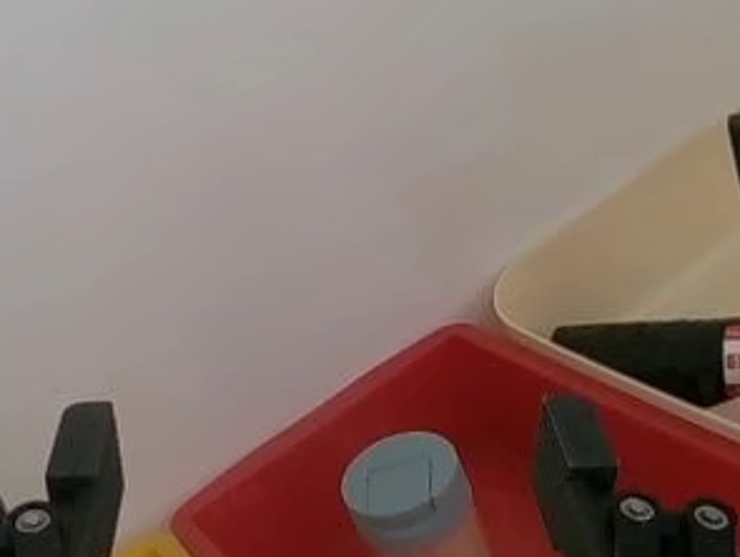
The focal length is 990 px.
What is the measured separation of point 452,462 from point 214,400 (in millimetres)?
131

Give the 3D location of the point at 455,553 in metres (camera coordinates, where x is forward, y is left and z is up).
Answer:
(0.386, -0.033, -0.108)

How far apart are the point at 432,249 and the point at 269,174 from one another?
0.106 meters

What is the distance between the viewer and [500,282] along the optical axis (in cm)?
52.2

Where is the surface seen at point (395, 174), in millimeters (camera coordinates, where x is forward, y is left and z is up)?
(499, -12, 52)

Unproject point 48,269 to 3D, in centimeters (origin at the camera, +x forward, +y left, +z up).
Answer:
(40.9, 13.5, 0.4)

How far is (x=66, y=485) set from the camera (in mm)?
153

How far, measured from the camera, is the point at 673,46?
0.589 metres

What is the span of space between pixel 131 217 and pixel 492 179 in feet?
0.668

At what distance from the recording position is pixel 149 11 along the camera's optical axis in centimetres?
41.4

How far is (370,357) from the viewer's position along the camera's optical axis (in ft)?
1.669

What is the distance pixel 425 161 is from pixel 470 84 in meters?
0.047

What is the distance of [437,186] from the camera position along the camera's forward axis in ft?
1.694

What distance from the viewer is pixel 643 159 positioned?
1.948 feet

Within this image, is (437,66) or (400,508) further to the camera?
(437,66)

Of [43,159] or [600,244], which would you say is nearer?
[43,159]

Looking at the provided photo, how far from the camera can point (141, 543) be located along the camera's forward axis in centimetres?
43.4

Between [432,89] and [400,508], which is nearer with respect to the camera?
[400,508]

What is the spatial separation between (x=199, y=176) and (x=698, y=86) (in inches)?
12.83

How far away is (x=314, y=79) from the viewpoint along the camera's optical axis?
1.523 ft

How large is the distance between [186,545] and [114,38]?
217 mm
